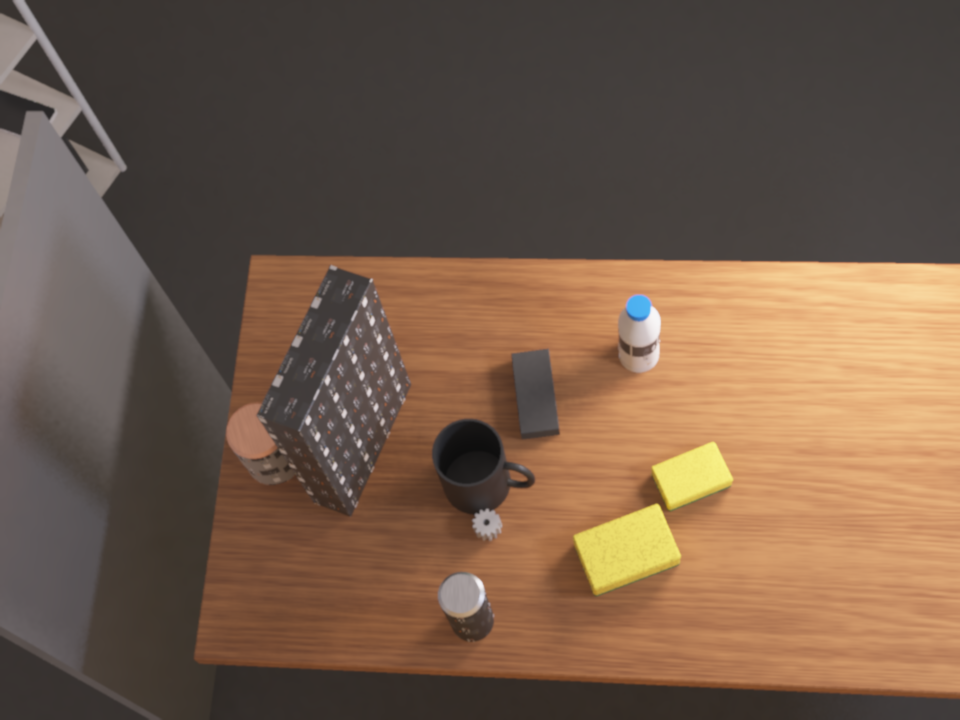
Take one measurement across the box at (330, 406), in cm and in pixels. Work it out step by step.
True size ≈ 24.1 cm
Edges: (298, 478), (379, 298)
Size in pixels = √((379 - 298)² + (478 - 298)²) = 197 px
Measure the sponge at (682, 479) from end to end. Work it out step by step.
True size ≈ 8.7 cm
Edges: (659, 489), (724, 463)
Size in pixels = √((724 - 659)² + (489 - 463)²) = 70 px
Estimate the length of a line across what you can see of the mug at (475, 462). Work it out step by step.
True size ≈ 12.3 cm
Edges: (450, 423), (501, 503)
Size in pixels = √((501 - 450)² + (503 - 423)²) = 95 px
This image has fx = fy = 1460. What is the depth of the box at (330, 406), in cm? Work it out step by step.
Depth = focal length × true size / size in pixels = 1460 × 24.1 / 197 = 178.6 cm
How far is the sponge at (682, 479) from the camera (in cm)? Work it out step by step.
Depth = focal length × true size / size in pixels = 1460 × 8.7 / 70 = 181.5 cm
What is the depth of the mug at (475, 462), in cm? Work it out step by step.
Depth = focal length × true size / size in pixels = 1460 × 12.3 / 95 = 189.0 cm
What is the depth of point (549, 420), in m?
1.84
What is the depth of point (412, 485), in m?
1.85
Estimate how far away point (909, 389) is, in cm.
183.7
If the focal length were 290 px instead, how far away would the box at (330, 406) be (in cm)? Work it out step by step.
Depth = focal length × true size / size in pixels = 290 × 24.1 / 197 = 35.5 cm
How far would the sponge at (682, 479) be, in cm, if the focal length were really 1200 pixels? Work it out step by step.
Depth = focal length × true size / size in pixels = 1200 × 8.7 / 70 = 149.1 cm
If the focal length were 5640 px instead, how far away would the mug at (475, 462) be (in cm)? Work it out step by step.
Depth = focal length × true size / size in pixels = 5640 × 12.3 / 95 = 730.2 cm
